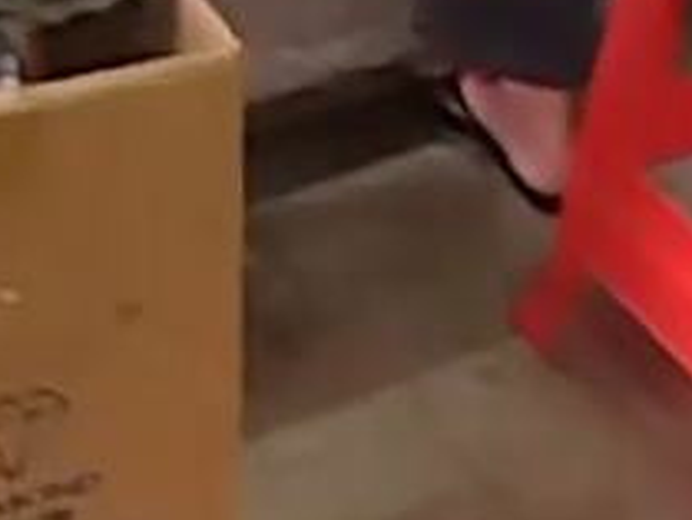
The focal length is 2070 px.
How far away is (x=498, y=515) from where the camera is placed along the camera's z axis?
58.11 inches

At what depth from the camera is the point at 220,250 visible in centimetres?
112.4

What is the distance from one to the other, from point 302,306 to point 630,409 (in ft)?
1.06

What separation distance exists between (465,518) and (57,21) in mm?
529

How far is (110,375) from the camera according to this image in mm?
1126

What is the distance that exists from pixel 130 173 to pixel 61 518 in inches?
8.67

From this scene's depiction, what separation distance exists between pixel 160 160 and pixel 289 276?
2.196 ft

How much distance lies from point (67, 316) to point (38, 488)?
0.364ft

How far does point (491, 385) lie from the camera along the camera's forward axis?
1.58m

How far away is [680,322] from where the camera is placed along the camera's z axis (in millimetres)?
1408

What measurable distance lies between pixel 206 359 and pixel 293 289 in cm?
55.5

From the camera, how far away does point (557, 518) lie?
147.8 centimetres

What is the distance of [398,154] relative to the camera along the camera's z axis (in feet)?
5.91

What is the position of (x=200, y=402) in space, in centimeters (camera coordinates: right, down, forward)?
(-8.1, 8.0, 118.2)

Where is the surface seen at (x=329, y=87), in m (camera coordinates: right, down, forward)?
(-0.014, -0.151, 1.820)

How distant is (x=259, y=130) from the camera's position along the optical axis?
1.72m

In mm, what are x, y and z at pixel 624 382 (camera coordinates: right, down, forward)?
(207, 92, 1531)

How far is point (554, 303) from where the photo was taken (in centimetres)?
157.1
